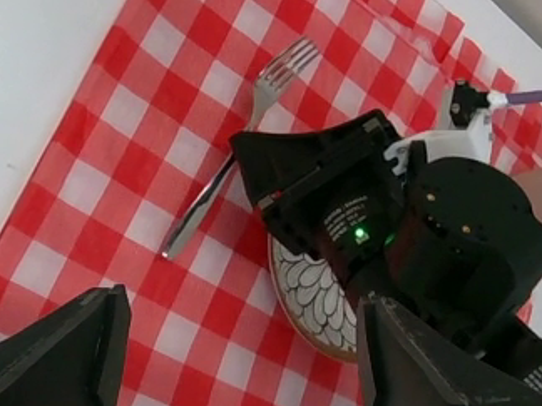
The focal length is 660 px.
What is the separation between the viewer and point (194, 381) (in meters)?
0.49

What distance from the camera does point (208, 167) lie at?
1.689ft

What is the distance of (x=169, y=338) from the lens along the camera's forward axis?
48.7 centimetres

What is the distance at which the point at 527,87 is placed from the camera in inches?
29.39

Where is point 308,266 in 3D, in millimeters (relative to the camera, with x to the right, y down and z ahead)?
(32, 54, 553)

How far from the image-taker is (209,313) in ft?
1.66

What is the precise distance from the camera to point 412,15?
25.38 inches

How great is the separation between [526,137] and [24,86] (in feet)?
1.75

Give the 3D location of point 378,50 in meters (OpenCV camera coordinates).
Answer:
(0.100, -0.140, 0.615)

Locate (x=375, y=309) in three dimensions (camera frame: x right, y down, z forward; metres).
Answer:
(0.022, 0.023, 0.138)

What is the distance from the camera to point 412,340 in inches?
4.40

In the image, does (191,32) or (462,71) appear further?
(462,71)

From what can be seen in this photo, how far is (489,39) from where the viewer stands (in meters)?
0.71

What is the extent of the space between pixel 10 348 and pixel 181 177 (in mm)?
399

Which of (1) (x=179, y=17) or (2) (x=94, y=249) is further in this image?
(1) (x=179, y=17)

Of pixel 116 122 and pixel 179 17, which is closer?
pixel 116 122

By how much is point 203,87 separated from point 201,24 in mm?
50

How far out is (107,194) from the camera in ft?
1.54

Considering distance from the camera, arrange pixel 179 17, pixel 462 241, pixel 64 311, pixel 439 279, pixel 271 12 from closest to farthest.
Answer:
pixel 64 311 < pixel 462 241 < pixel 439 279 < pixel 179 17 < pixel 271 12

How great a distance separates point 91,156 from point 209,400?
202 mm

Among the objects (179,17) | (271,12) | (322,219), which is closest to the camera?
(322,219)

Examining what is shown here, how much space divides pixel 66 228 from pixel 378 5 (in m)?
0.36

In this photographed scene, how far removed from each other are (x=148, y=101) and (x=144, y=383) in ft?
0.68
